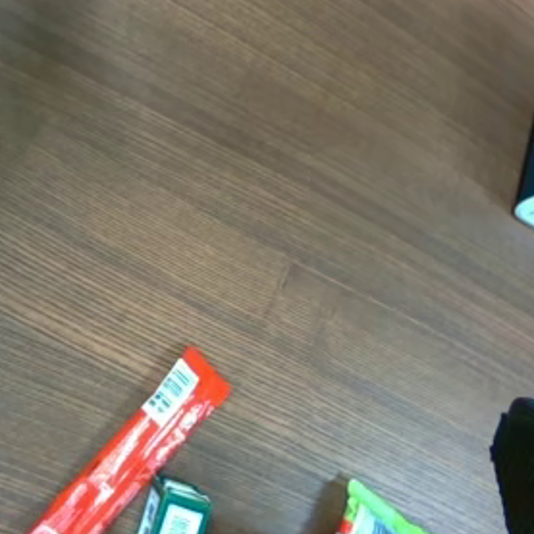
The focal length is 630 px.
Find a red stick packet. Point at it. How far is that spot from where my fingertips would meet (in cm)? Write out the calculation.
Where the fingertips would meet: at (181, 435), depth ≈ 9.5 cm
Red stick packet: at (85, 507), depth ≈ 30.5 cm
Forward = object depth - fingertip depth = 30.5 - 9.5 = 21.0 cm
Right of the fingertips ≈ -4.9 cm
Down from the fingertips ≈ 11.0 cm
Distance = √(forward² + right² + down²) = √(21.0² + (-4.9)² + 11.0²) = 24.2 cm
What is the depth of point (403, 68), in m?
0.42
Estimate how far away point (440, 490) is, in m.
0.38
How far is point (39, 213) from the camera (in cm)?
32.7
